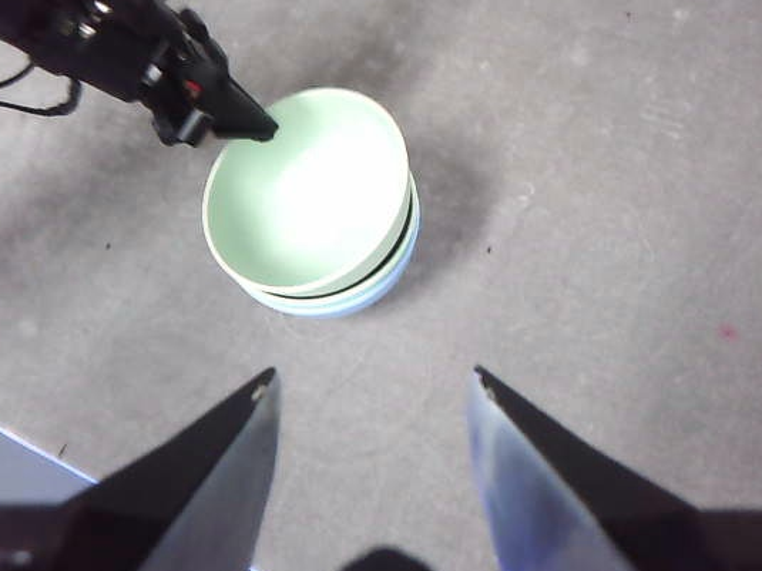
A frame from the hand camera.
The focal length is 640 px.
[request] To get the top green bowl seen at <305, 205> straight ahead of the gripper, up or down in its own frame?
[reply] Down.
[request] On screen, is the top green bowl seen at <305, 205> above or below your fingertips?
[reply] Above.
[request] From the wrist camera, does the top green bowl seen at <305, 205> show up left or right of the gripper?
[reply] Left.
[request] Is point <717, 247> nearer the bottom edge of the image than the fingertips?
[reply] No.
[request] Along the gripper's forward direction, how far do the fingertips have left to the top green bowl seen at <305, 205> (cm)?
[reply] Approximately 30.5 cm.
